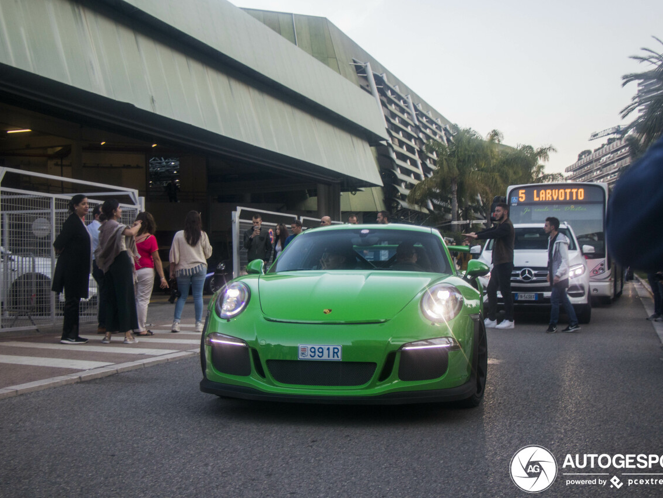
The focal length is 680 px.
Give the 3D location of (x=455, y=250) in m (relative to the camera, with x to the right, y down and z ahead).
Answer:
(1.30, 0.02, 7.24)

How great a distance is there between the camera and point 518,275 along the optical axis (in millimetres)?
11987

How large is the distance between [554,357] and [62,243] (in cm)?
592

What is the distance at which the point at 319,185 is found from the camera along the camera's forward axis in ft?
101

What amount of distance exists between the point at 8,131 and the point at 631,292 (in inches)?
850

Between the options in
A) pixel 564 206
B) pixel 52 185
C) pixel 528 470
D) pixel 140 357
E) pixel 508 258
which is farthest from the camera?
pixel 52 185

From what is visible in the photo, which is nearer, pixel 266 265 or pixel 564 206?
pixel 266 265

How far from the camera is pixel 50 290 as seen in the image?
1007cm

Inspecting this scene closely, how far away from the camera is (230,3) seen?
20.8 metres

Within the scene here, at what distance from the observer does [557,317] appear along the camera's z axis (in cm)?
1035

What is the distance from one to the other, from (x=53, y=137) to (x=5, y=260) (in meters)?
16.7

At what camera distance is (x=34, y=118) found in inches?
885

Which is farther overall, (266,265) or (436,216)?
(436,216)

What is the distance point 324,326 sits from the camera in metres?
4.36

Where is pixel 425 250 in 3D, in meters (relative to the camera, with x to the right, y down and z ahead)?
(0.81, 0.01, 5.86)

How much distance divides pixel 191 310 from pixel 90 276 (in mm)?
3511

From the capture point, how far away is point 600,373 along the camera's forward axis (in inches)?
254

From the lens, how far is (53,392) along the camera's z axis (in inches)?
220

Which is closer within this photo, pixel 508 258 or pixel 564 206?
pixel 508 258

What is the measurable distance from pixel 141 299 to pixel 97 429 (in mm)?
5512

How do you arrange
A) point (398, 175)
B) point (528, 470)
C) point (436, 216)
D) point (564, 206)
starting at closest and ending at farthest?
point (528, 470), point (564, 206), point (436, 216), point (398, 175)

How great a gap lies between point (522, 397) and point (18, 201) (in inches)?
295

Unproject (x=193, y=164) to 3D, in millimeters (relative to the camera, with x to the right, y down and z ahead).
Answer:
(-7088, -4325, 35057)
